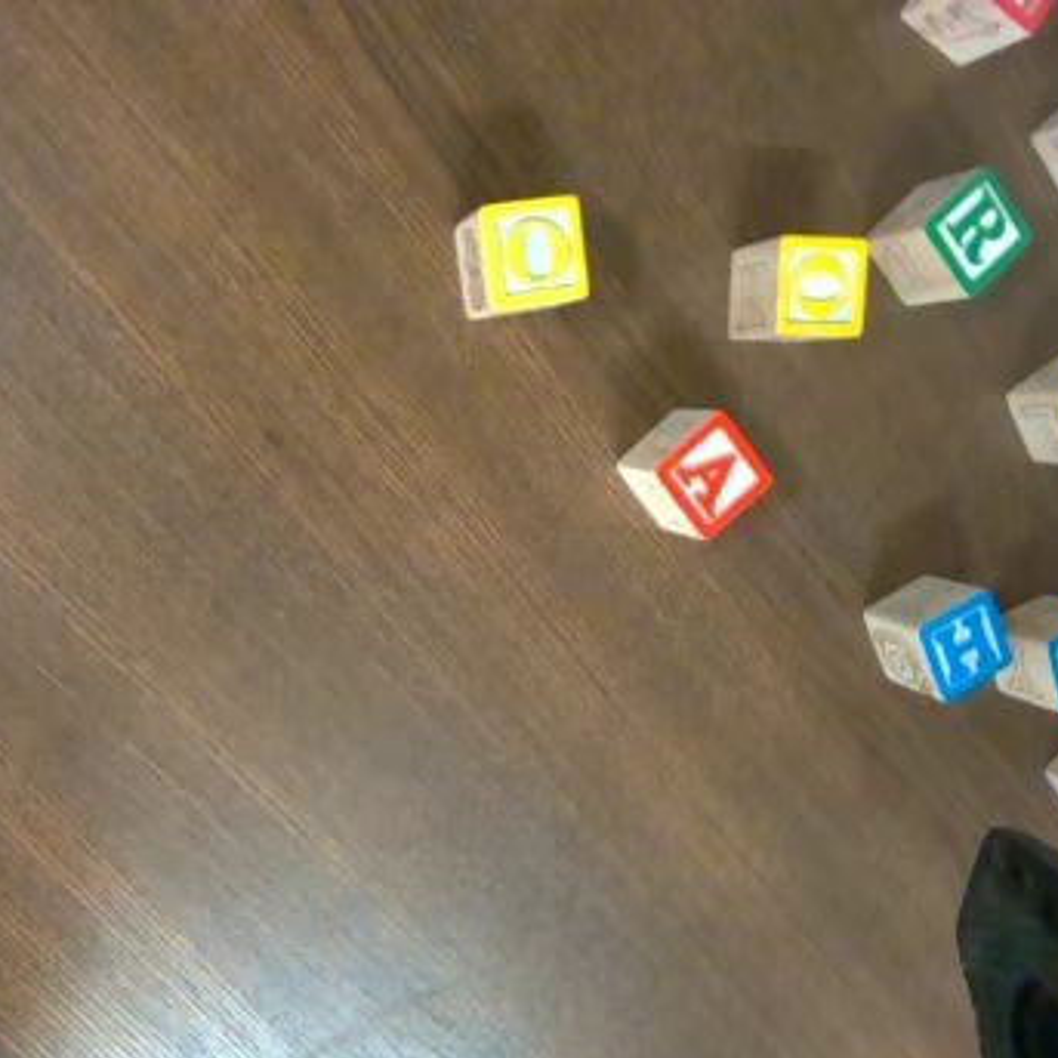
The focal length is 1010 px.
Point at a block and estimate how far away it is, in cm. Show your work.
Location: (692, 467)
Opposite edges: (655, 427), (735, 517)
Size in pixels = √((735 − 655)² + (517 − 427)²) = 120 px
True size ≈ 3.9 cm
Depth = focal length × true size ÷ size in pixels = 1010 × 3.9 ÷ 120 = 32.8 cm
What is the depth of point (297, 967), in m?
0.343
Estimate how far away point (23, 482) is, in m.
0.302
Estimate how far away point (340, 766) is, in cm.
33.5
